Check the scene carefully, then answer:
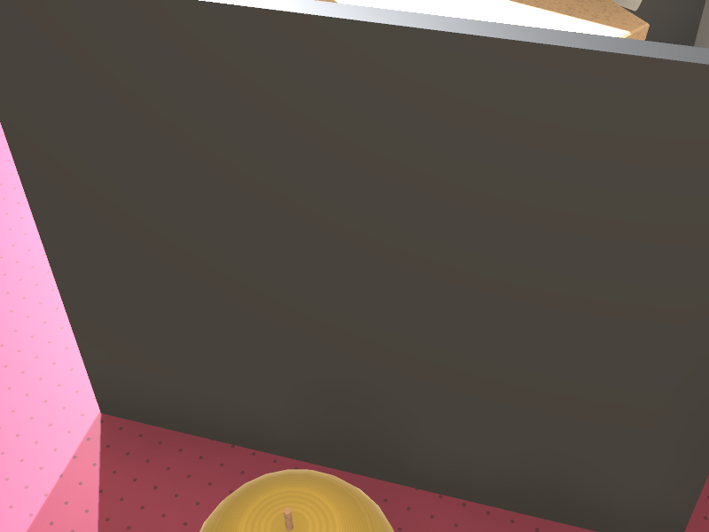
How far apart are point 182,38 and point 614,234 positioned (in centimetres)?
14.1

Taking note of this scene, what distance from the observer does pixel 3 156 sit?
0.58 m

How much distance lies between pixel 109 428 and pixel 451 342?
183 mm

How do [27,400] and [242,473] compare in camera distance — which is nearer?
[242,473]

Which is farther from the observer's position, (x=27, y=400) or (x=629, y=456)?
(x=27, y=400)

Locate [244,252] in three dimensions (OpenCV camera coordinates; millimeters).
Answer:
(-39, -5, 329)

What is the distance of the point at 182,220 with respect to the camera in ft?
1.07

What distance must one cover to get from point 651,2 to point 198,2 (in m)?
0.43

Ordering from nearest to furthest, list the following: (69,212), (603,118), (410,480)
(603,118)
(69,212)
(410,480)

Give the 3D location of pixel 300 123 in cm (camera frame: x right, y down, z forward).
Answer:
(-1.6, -4.3, 28.2)

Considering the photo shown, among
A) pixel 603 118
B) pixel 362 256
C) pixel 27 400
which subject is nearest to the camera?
pixel 603 118

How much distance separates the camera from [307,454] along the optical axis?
405 millimetres

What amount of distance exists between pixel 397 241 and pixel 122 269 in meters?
0.12

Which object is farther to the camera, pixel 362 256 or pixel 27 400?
pixel 27 400

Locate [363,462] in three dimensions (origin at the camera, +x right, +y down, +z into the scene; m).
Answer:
(0.004, 0.084, 0.397)

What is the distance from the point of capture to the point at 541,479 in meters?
0.37

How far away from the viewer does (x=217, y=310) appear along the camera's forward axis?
0.35m

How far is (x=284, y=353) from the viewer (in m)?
0.36

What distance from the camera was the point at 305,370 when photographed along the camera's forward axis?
365 millimetres

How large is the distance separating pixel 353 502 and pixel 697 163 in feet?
0.52

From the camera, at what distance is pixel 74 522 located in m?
0.39

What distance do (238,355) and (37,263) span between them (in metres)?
0.19

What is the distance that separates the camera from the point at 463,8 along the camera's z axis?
376mm
